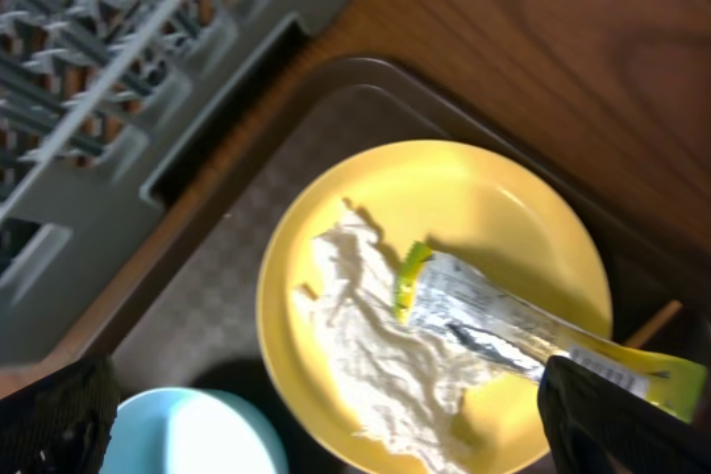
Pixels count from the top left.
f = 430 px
If this photo were placed immediately to the left of another photo, would the grey dish rack seen at <65, 91> be closer to the join than to this photo's outer edge?
no
Turning the camera which way, left or right, would fail to move the grey dish rack seen at <65, 91> toward the centre of the frame?
right
